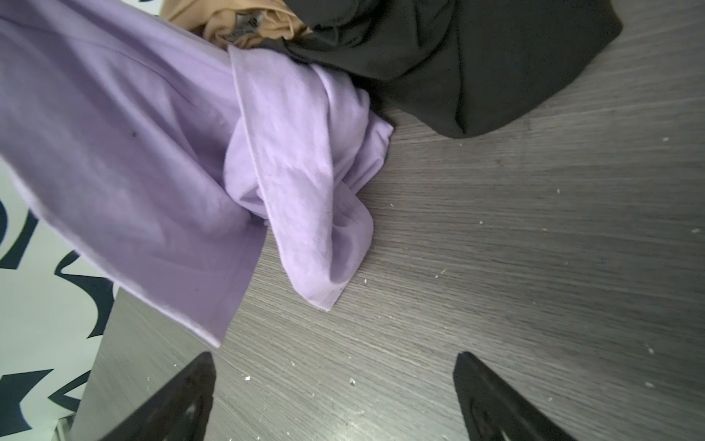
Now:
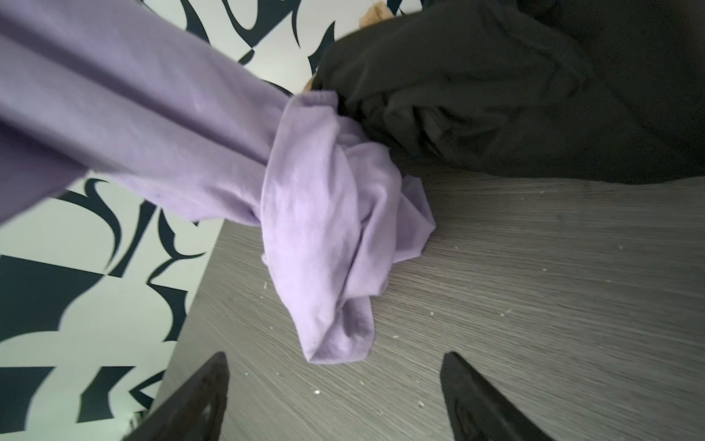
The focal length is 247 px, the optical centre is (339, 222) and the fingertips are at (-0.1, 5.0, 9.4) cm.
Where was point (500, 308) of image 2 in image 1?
[435, 269]
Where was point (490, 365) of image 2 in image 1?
[422, 332]
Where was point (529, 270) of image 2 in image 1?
[465, 224]
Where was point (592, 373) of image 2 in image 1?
[525, 332]
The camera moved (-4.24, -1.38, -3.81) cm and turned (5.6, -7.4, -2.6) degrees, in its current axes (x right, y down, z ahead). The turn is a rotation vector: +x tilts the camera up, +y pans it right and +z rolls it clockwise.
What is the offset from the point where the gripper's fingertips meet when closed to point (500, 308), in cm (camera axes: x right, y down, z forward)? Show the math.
Same point in image 1: (435, 269)
Lens distortion: small
With the camera's turn undone = (435, 269) rotated by (-5.6, 7.4, 2.6) degrees = (474, 304)
Parallax in x = 474 - 500 = -26 px
Pixels from centre = 474 - 339 = 135 px
Depth = (focal length × move right - pixels from centre × move ahead) / parallax = (247 × (-4.24) - 135 × (-3.81)) / (-26) = (-1047.28 - (-514.35)) / (-26) = -532.93 / (-26) = 20.5 cm
Right of the camera ≈ 13.4 cm
Down from the camera ≈ 6.8 cm
Offset = (right, down, depth) - fingertips = (13.4, 6.8, 20.5) - (-0.1, 5.0, 9.4) = (13.5, 1.8, 11.1) cm
Between the fingers? no
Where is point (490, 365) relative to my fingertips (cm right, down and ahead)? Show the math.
Same point in image 1: (422, 332)
Lens distortion: small
With the camera's turn undone = (422, 332) rotated by (-5.6, 7.4, 2.6) degrees = (459, 374)
Parallax in x = 459 - 490 = -31 px
Pixels from centre = 459 - 339 = 120 px
Depth = (focal length × move right - pixels from centre × move ahead) / parallax = (247 × (-4.24) - 120 × (-3.81)) / (-31) = (-1047.28 - (-457.2)) / (-31) = -590.08 / (-31) = 19.0 cm
Right of the camera ≈ 11.6 cm
Down from the camera ≈ 10.3 cm
Offset = (right, down, depth) - fingertips = (11.6, 10.3, 19.0) - (-0.1, 5.0, 9.4) = (11.7, 5.3, 9.6) cm
Between the fingers? no
